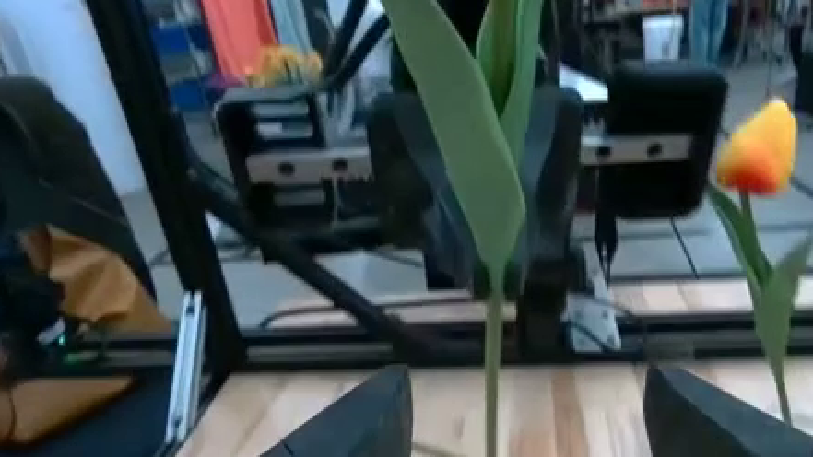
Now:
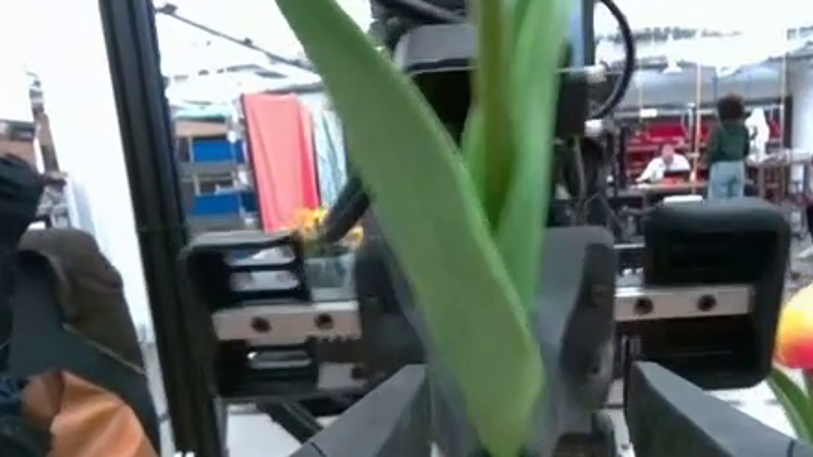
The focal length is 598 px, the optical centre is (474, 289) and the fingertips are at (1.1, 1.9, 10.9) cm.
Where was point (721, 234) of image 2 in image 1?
[667, 94]
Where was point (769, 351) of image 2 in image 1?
[705, 184]
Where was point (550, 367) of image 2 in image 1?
[529, 206]
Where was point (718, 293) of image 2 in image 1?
[664, 142]
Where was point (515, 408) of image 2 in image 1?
[505, 240]
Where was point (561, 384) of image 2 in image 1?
[536, 217]
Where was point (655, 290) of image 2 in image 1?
[613, 138]
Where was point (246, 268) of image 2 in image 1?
[270, 119]
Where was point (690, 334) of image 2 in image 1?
[641, 174]
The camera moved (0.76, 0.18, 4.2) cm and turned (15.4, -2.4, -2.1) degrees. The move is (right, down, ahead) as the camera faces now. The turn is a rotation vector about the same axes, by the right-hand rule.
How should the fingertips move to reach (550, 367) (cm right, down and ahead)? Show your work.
Same point in image 1: (529, 206)
Lens distortion: small, but the shift is too small to rely on once the turn is undone
Depth by eye ~ 14.5 cm
Right of the camera = (x - centre x) * depth / focal length = (550 - 474) * 14.5 / 598 = 1.8 cm
Down from the camera = (y - centre y) * depth / focal length = (367 - 289) * 14.5 / 598 = 1.9 cm
From the fingertips = (right, down, depth) - fingertips = (1.8, 1.9, 14.5) - (1.1, 1.9, 10.9) = (0.7, 0.0, 3.6) cm
Between the fingers? no
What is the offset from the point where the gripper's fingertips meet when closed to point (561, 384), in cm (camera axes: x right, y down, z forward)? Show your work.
Same point in image 1: (536, 217)
Lens distortion: small
Corrected for the turn = (536, 217) rotated by (-15.4, 2.4, 2.1) degrees = (562, 382)
Disparity in y = 382 - 384 = -2 px, too small to triangulate
Depth by eye ~ 15.7 cm
Right of the camera = (x - centre x) * depth / focal length = (561 - 474) * 15.7 / 598 = 2.3 cm
Down from the camera = (y - centre y) * depth / focal length = (384 - 289) * 15.7 / 598 = 2.5 cm
From the fingertips = (right, down, depth) - fingertips = (2.3, 2.5, 15.7) - (1.1, 1.9, 10.9) = (1.2, 0.6, 4.8) cm
Between the fingers? no
